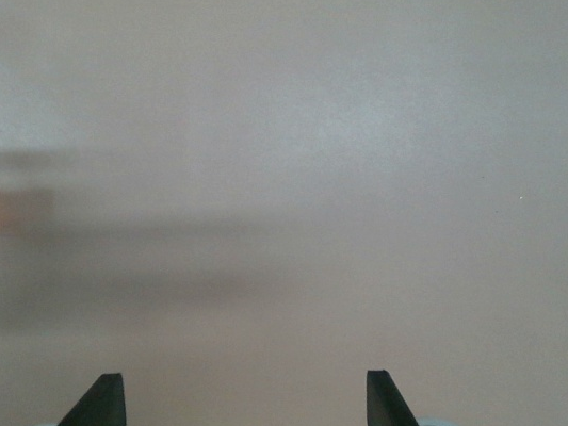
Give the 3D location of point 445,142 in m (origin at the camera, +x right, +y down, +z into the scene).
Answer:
(0.239, -0.104, 0.618)

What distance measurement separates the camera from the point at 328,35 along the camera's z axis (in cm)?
60.3

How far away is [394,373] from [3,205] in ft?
2.205

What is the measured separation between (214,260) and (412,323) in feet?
1.068

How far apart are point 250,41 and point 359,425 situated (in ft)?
2.046

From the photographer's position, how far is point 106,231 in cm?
63.3

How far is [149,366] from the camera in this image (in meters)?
0.653

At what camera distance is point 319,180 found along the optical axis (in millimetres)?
624

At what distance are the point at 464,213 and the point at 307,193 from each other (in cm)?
23.9

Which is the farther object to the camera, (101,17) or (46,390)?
(46,390)

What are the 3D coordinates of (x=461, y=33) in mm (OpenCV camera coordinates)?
(255, -257, 603)

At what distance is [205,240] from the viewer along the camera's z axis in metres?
0.634

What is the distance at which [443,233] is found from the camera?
63.1cm

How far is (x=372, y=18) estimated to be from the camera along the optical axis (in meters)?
0.601

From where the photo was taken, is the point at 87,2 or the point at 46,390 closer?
the point at 87,2

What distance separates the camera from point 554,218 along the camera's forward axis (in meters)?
0.628

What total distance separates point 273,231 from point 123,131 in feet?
0.894

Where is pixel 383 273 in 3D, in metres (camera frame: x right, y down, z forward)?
(0.153, 0.093, 0.637)

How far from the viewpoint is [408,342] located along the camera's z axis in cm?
64.8

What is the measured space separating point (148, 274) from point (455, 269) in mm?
476
